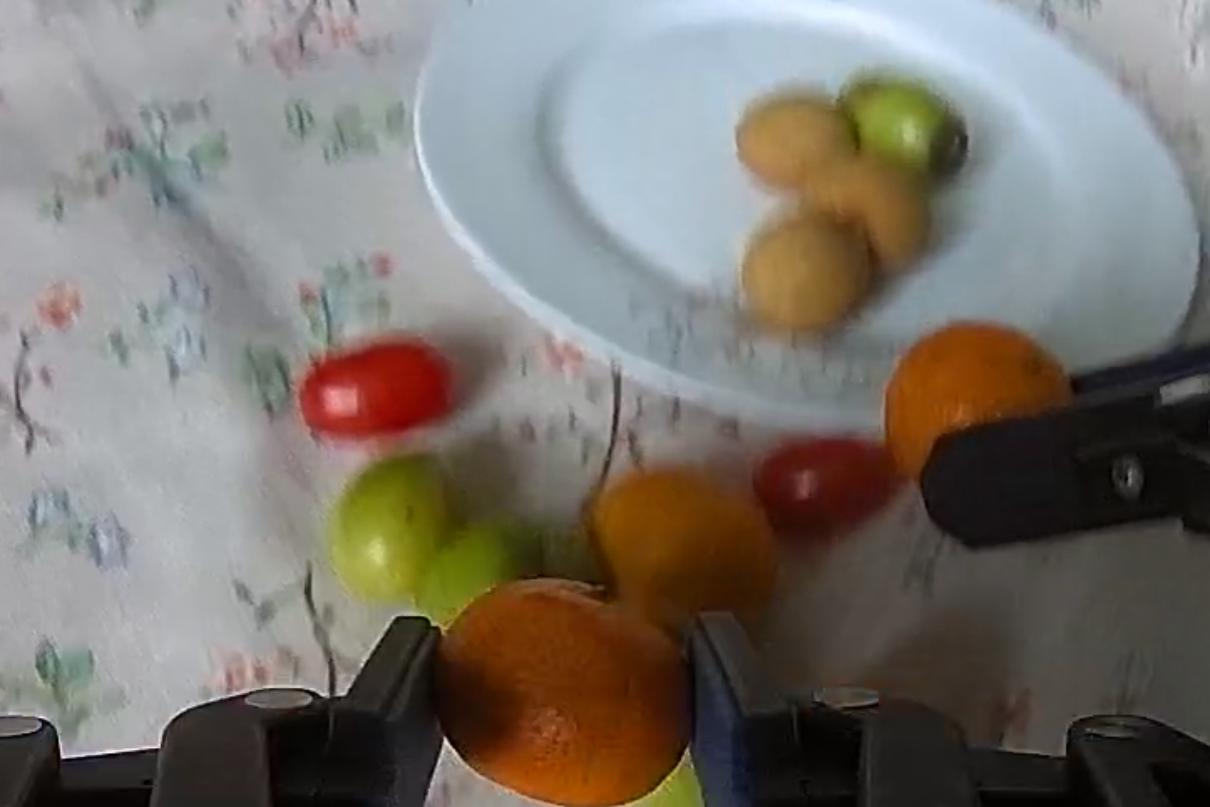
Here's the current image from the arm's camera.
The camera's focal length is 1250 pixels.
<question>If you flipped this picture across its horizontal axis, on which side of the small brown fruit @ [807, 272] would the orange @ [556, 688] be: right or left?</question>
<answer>Left.</answer>
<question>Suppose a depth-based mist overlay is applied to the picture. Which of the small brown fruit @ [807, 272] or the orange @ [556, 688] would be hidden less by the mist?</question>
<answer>The orange.</answer>
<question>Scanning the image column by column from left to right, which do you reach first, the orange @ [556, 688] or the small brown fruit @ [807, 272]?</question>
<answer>The orange.</answer>
